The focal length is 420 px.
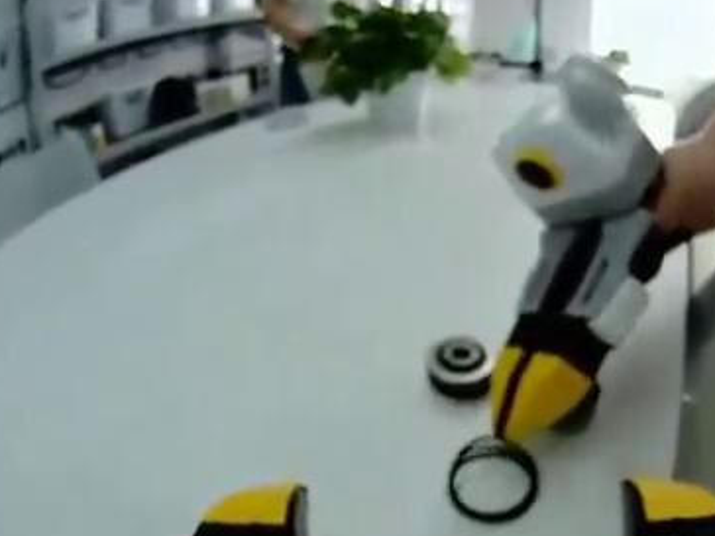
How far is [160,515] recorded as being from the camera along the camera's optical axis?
0.192 m

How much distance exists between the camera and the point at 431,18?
30.10 inches

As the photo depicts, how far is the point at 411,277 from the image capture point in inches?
14.24

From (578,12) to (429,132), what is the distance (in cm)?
469.4

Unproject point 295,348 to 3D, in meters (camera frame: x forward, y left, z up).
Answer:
(0.303, 0.047, -0.058)

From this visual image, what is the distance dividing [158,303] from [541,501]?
1.227 feet

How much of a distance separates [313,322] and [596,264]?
0.214 metres

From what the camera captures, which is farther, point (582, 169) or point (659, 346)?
point (659, 346)

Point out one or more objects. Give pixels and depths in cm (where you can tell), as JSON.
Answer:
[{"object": "green plant", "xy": [376, 46], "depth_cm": 77.7}, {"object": "pot", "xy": [399, 105], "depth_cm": 86.3}, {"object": "shelf bins", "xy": [132, 14]}]

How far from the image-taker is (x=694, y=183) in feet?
0.582

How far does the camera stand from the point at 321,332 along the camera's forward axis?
313 millimetres

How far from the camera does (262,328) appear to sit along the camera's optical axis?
32.9 cm

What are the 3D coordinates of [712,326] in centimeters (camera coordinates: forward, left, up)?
(25.3, -29.1, -4.6)

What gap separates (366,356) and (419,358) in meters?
0.037

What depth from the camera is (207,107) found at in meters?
2.240

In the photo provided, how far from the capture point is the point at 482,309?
1.021 ft

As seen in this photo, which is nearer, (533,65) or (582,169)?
(582,169)

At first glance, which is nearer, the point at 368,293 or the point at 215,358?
the point at 215,358
